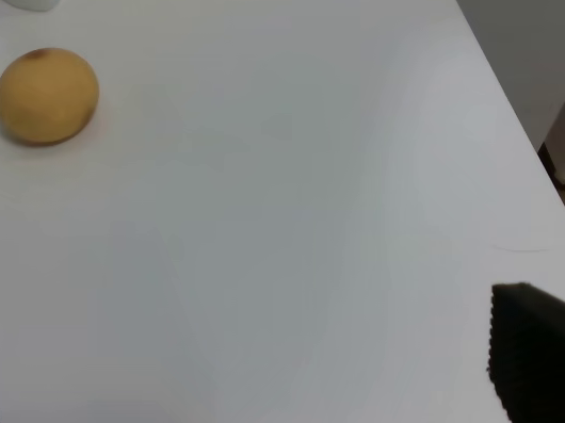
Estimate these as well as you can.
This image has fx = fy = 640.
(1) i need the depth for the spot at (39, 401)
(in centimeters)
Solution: 30.9 centimeters
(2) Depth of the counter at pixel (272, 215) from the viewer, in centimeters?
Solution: 38.1 centimeters
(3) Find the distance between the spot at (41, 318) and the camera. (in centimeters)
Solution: 33.8 centimeters
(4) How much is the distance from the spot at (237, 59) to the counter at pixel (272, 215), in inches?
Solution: 6.0 inches
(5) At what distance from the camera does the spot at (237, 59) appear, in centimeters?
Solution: 47.6 centimeters
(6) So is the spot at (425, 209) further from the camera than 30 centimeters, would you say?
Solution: yes
